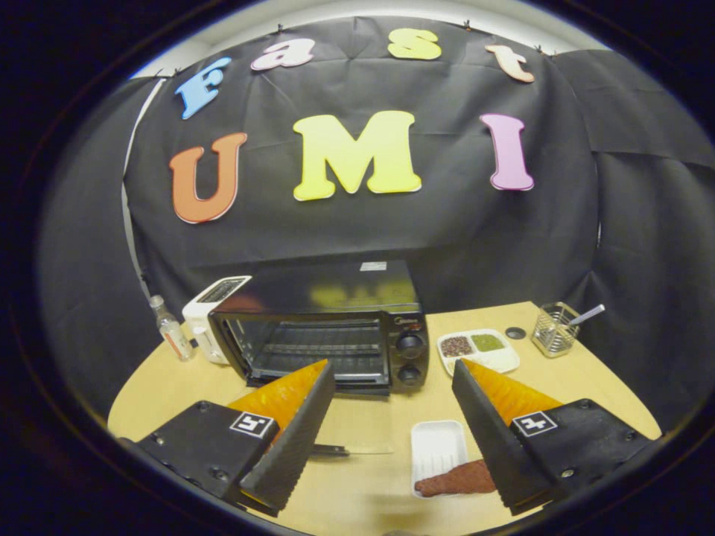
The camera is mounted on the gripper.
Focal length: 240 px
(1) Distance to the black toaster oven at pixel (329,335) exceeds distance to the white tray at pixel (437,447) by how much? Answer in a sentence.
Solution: In this image, the black toaster oven at pixel (329,335) is behind the white tray at pixel (437,447) by roughly 29.3 cm.
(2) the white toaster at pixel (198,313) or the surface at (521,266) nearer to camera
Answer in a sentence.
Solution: Between the white toaster at pixel (198,313) and the surface at (521,266), the one that comes first in depth is the white toaster at pixel (198,313).
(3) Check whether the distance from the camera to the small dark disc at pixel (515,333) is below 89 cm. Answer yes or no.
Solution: yes
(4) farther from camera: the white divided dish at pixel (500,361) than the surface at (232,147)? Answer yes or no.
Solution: no
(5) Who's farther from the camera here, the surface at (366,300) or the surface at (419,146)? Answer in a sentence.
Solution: Of the surface at (366,300) and the surface at (419,146), the one with the larger depth is the surface at (419,146).
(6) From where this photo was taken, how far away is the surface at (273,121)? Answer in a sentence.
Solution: From the viewpoint of this photo, the surface at (273,121) is 58.7 cm away.
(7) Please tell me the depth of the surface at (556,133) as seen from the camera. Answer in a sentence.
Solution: From where the picture was taken, the surface at (556,133) is about 48.1 cm away.
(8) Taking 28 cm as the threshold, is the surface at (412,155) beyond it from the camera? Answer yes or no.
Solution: yes
